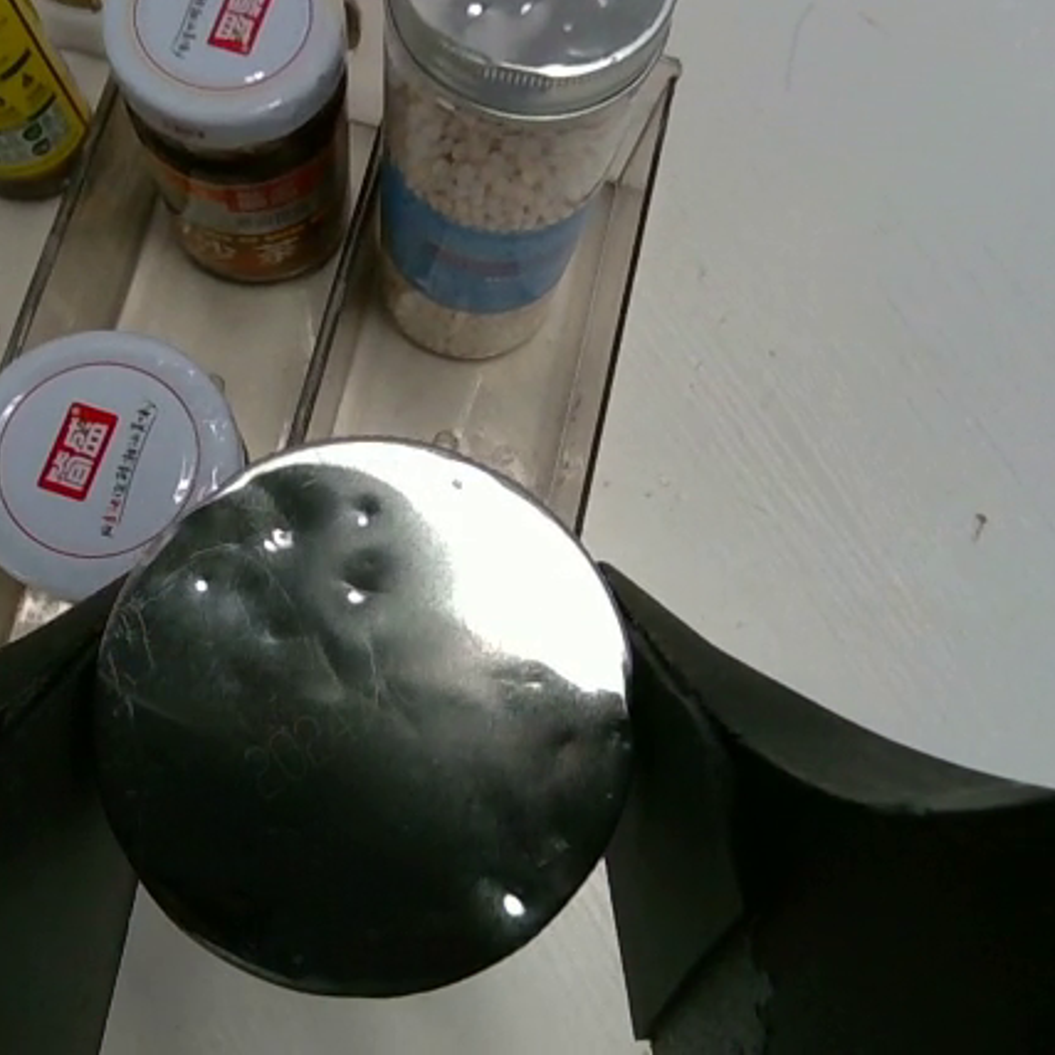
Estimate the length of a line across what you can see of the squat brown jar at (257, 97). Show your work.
Physical span ~ 5.4 cm
Edge pixels: (126, 101), (343, 96)
Span in pixels = sqrt((343 - 126)**2 + (101 - 96)**2) = 217 px
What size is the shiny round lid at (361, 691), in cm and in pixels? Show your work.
Physical span ~ 5.7 cm
Edge pixels: (361, 441), (361, 994)
Span in pixels = 994 - 441 = 553 px
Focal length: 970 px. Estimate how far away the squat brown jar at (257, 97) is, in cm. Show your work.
Distance from the camera = focal length * physical span / span in pixels = 970 * 5.4 / 217 = 24.1 cm
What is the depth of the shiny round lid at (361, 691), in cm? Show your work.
Distance from the camera = focal length * physical span / span in pixels = 970 * 5.7 / 553 = 10.0 cm
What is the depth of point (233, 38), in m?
0.238
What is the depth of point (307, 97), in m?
0.239
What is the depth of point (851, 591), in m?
0.315
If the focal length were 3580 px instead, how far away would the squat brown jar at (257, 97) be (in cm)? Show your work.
Distance from the camera = focal length * physical span / span in pixels = 3580 * 5.4 / 217 = 89.1 cm
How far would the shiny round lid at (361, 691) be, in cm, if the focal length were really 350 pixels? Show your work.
Distance from the camera = focal length * physical span / span in pixels = 350 * 5.7 / 553 = 3.6 cm
